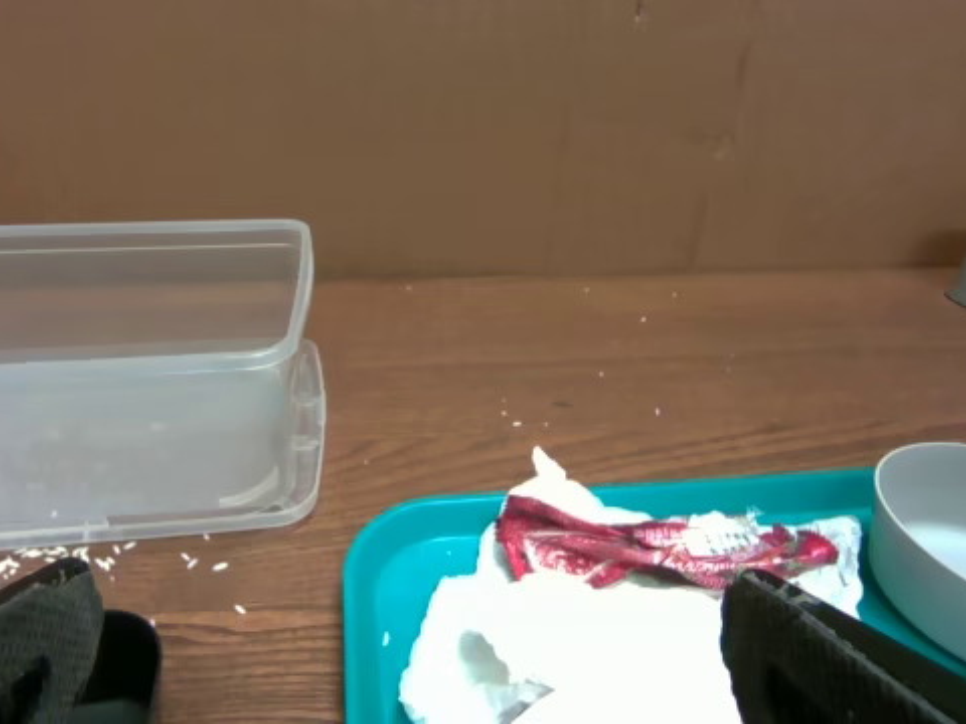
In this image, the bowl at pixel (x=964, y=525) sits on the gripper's right.
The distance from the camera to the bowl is 32.7cm.
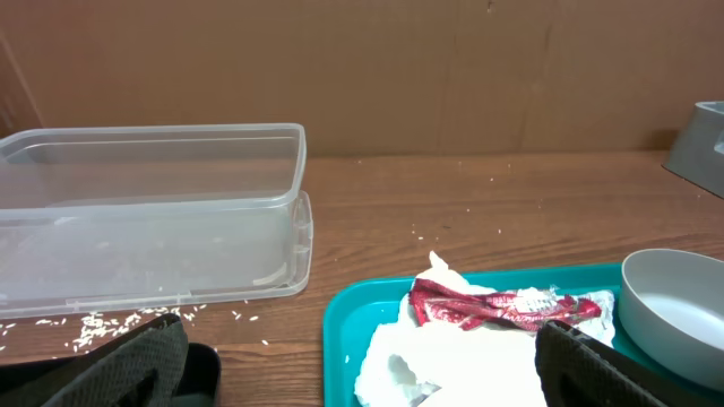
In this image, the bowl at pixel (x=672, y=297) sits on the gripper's right.
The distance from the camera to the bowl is 32.6cm.
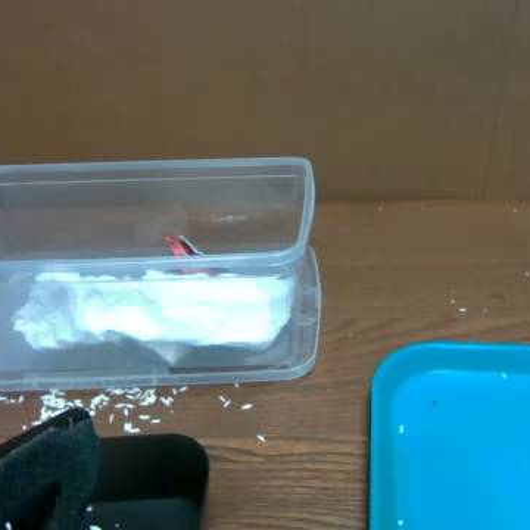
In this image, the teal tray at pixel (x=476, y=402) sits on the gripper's right.
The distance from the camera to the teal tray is 32.0cm.
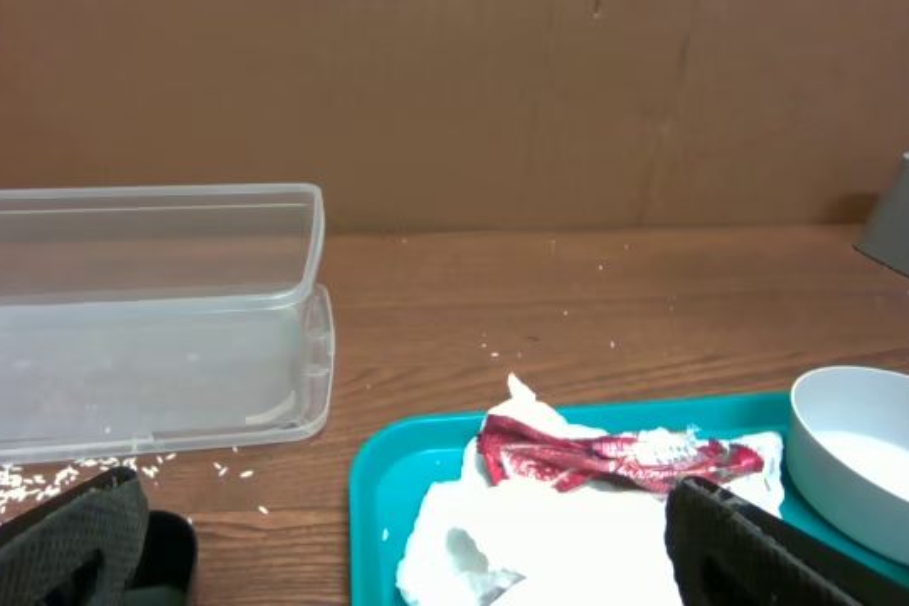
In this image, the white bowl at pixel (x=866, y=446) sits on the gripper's right.
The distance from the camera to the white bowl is 32.6cm.
